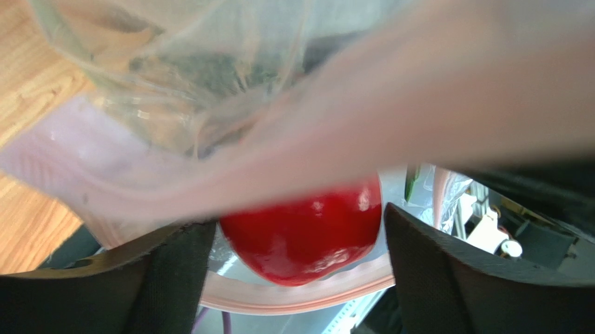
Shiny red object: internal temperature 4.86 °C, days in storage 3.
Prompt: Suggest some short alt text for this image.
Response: A gripper's dark fingers reach around a shiny red object by a translucent plastic bag.

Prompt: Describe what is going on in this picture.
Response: Two dark gripper fingers are on either side of a shiny, rounded red object in or behind a translucent plastic bag. The bag fills much of the view, with its near edge blurred across the middle. A light wooden surface shows on the left, and there is a dark, cluttered area with some white items on the right.

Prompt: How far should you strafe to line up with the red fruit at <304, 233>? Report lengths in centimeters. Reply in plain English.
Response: Looks like 0.2 centimetres to the right.

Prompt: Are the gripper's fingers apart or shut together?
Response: Apart, with a gap between them

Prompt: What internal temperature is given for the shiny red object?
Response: The internal temperature given for it is 4.86 °C.

